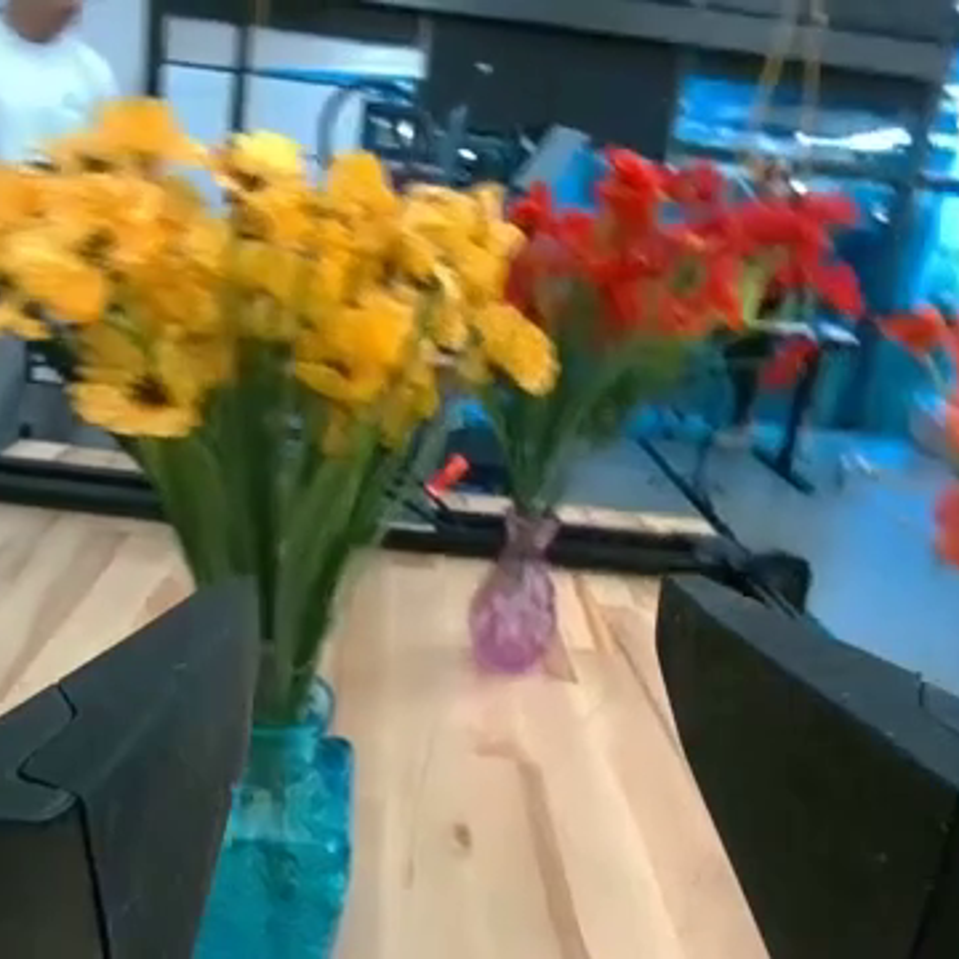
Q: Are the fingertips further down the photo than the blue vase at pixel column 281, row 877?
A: no
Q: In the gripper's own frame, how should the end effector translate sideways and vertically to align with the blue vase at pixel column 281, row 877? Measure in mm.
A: left: 49 mm, down: 171 mm
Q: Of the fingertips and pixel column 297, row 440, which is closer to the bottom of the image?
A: the fingertips
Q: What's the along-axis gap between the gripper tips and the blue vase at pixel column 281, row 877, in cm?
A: approx. 12.4 cm
